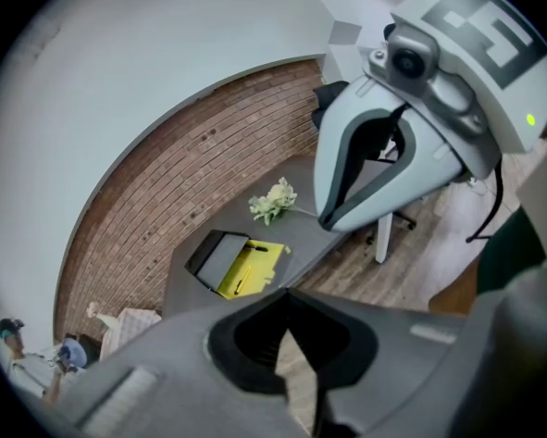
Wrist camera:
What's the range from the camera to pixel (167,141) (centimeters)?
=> 67.0
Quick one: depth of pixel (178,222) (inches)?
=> 35.0
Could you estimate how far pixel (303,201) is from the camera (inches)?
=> 21.9
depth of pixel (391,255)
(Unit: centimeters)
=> 82.7
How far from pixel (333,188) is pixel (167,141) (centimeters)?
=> 100.3
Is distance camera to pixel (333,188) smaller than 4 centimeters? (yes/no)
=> No.
